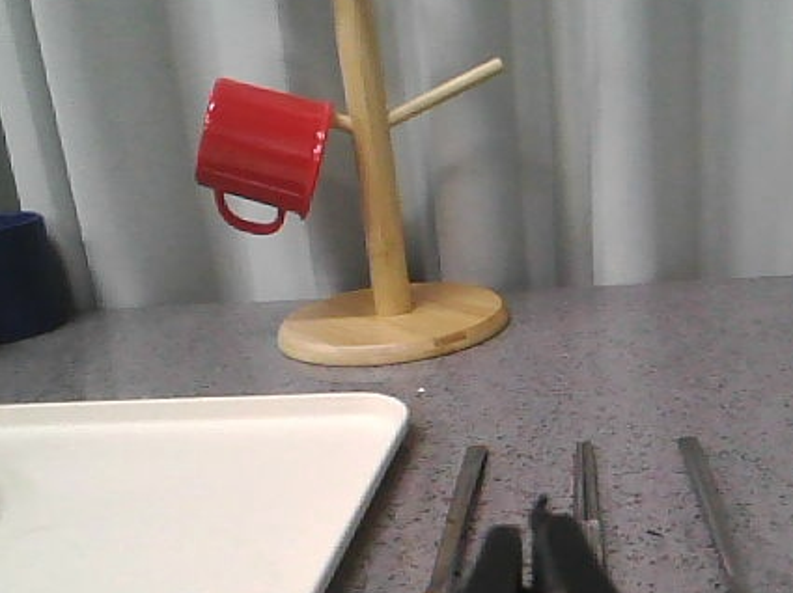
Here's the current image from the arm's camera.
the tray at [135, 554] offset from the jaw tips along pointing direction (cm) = 20.1
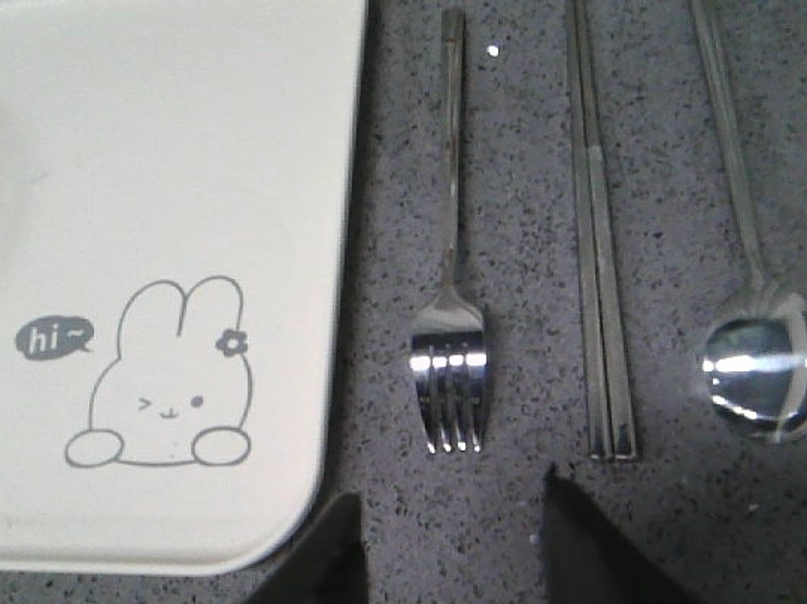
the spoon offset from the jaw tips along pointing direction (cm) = 11.0
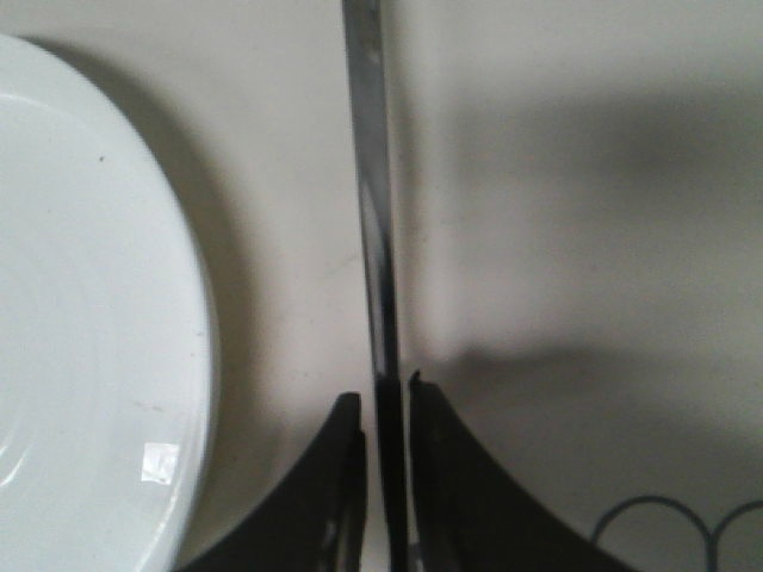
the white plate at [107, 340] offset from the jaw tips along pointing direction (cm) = 3.7
